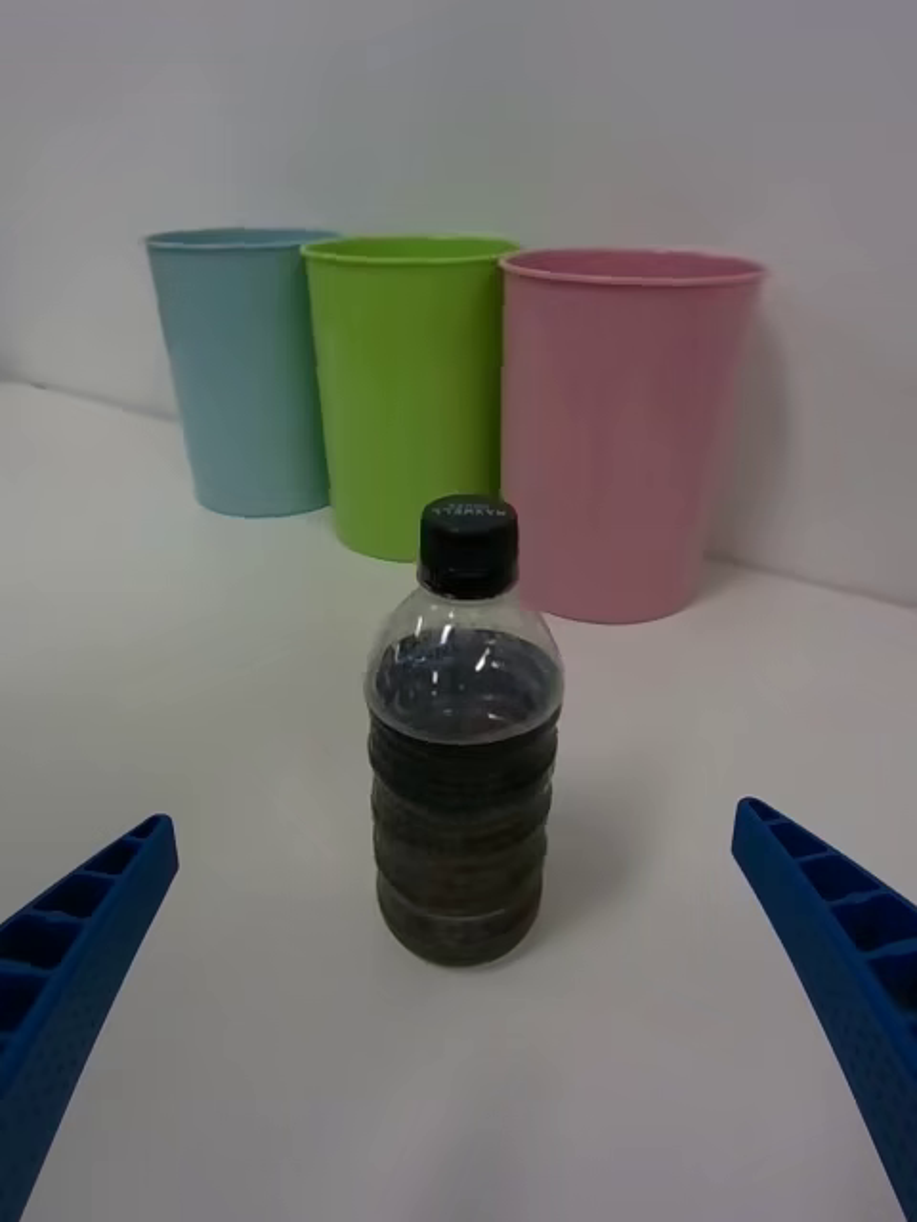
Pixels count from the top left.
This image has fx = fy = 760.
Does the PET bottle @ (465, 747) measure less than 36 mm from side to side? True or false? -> False.
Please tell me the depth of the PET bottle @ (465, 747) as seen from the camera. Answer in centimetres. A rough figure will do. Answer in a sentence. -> Measured from the camera, the PET bottle @ (465, 747) is 24 cm away.
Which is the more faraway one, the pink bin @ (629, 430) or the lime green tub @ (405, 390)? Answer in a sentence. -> Of the pink bin @ (629, 430) and the lime green tub @ (405, 390), the more distant from the viewpoint is the lime green tub.
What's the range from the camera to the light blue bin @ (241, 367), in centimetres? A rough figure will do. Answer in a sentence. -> The z-distance from the camera to the light blue bin @ (241, 367) is 61 cm.
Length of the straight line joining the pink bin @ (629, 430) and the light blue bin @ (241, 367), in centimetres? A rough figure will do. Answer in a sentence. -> The real-world distance between the pink bin @ (629, 430) and the light blue bin @ (241, 367) is approximately 33 cm.
